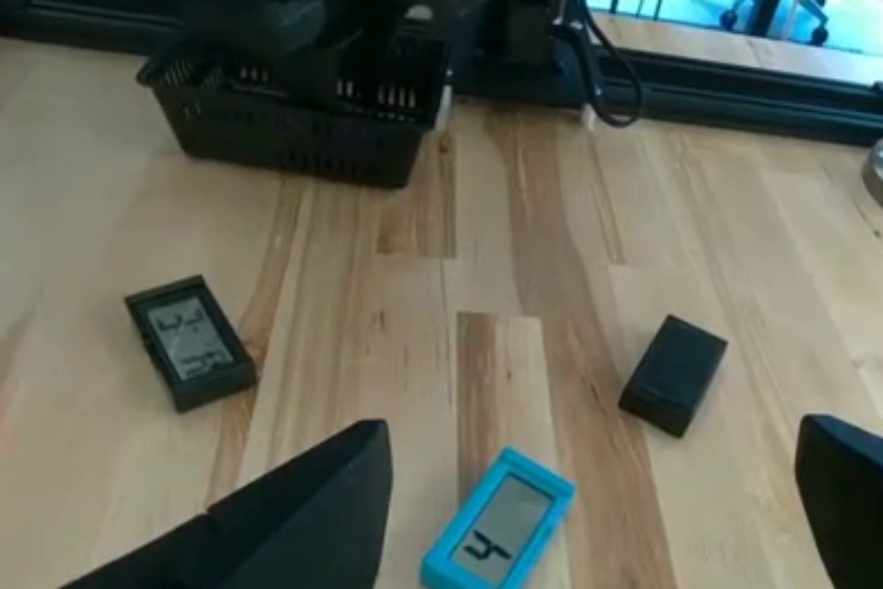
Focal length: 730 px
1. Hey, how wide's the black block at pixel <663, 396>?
About 3.4 centimetres.
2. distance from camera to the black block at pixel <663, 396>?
About 34.5 centimetres.
